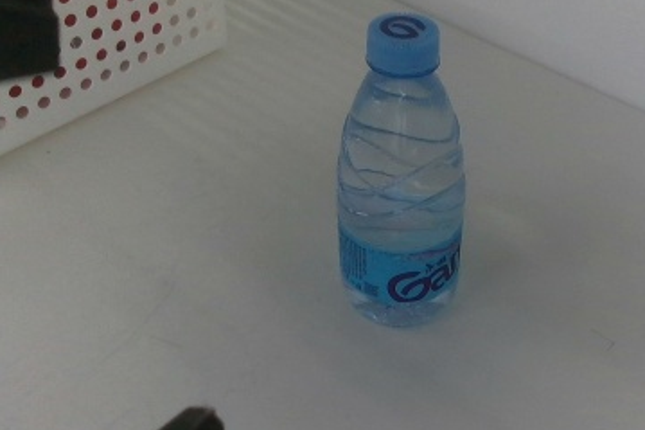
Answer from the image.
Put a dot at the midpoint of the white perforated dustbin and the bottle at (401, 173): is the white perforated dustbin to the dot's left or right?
left
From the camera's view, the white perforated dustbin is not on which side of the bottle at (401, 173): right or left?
right
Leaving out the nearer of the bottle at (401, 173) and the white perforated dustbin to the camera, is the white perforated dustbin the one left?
yes
